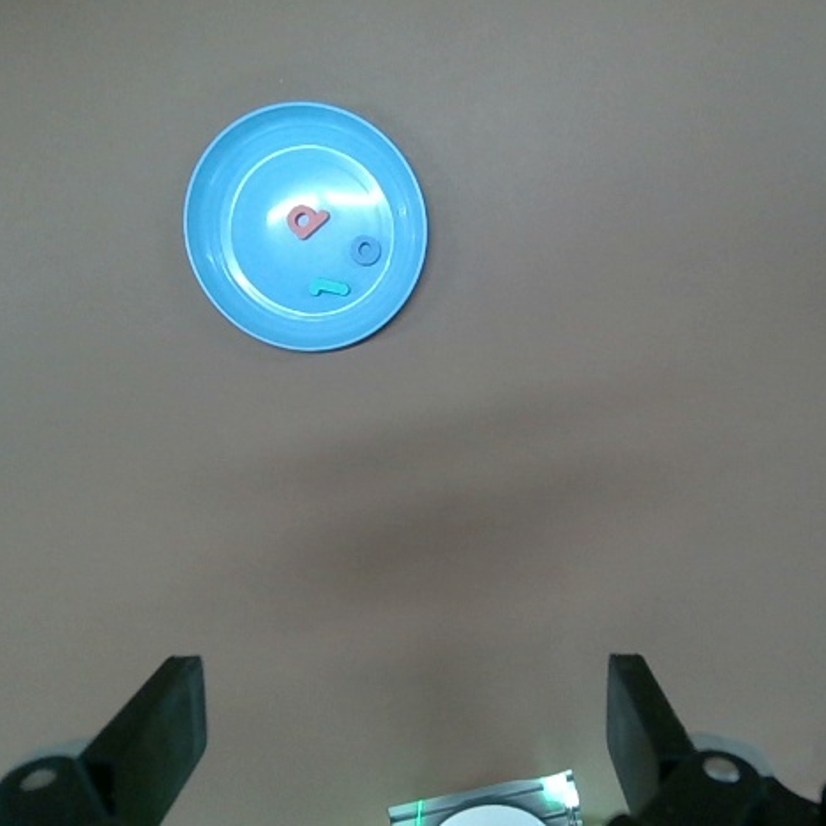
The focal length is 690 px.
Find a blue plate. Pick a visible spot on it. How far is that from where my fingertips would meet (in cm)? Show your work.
Where the fingertips would meet: pixel (409, 668), depth ≈ 16.4 cm
Blue plate: pixel (302, 209), depth ≈ 57.2 cm
Ahead = object depth − fingertip depth = 57.2 − 16.4 = 40.8 cm
Right of the fingertips ≈ -11.5 cm
Down from the fingertips ≈ -23.1 cm
Distance = √(ahead² + right² + down²) = √(40.8² + (-11.5)² + (-23.1)²) = 48.3 cm
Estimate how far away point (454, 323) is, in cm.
60.2
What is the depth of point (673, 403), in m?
0.625
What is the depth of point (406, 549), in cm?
64.1
